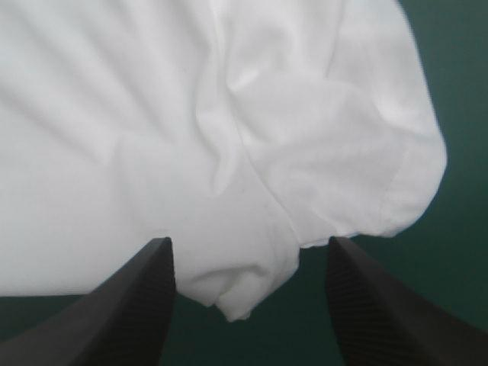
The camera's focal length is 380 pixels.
Estimate the left/right move needed to align the gripper with the fabric at (248,131).
-> Right by 0.1 centimetres.
Point the gripper at the fabric at (248,131): going by the camera picture, up or down?
A) down B) up
-> B) up
Report the distance the fabric at (248,131) lies ahead of the fingertips along the gripper's heading.
A) 77.9 centimetres B) 9.7 centimetres C) 19.5 centimetres D) 38.9 centimetres
-> B) 9.7 centimetres
